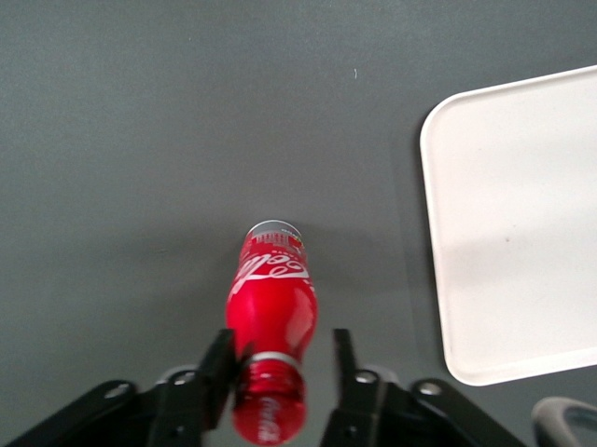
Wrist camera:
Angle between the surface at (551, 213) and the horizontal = 1°
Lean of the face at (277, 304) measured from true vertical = 18°
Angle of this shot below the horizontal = 76°
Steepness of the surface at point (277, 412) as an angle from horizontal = 8°
